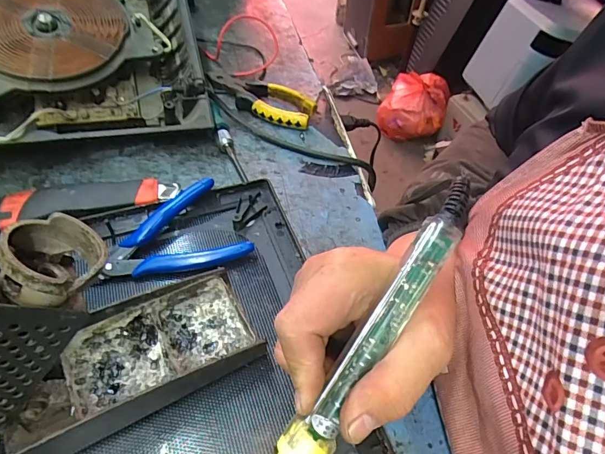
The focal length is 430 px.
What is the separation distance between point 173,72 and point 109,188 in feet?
0.575

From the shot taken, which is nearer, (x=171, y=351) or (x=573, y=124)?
(x=573, y=124)

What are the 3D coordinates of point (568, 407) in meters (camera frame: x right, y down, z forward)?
(0.107, 0.073, 0.171)

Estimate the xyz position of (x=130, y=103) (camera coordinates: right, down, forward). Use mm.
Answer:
(-173, -124, 430)

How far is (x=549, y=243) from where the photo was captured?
0.644 ft

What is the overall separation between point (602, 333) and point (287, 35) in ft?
1.877

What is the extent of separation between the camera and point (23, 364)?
196 mm

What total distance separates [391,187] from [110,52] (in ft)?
4.031

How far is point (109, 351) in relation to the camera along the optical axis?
0.927 feet

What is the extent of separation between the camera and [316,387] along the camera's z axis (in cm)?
21.1

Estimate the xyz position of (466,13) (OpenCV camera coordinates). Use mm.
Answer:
(648, -839, 1696)

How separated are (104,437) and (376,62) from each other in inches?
91.34

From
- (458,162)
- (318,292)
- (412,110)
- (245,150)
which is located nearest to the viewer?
(318,292)

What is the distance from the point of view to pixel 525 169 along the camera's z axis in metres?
0.253

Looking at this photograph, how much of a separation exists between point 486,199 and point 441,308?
0.089 metres

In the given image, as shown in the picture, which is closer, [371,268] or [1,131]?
[371,268]

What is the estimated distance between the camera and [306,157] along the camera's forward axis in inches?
17.04

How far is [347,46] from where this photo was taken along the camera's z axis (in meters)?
2.383

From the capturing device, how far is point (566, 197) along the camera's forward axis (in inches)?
8.31

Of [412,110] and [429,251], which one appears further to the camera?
[412,110]

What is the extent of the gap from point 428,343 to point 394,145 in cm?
157.6

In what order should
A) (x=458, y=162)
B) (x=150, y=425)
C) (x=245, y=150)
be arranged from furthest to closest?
(x=245, y=150), (x=458, y=162), (x=150, y=425)

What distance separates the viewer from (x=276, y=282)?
0.332 m
